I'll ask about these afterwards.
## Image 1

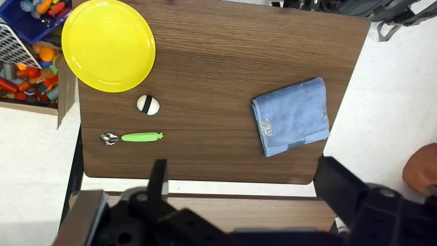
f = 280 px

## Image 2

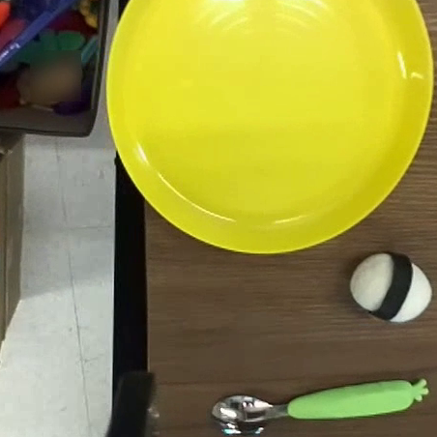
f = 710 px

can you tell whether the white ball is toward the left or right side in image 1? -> Left
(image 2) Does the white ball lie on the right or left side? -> Right
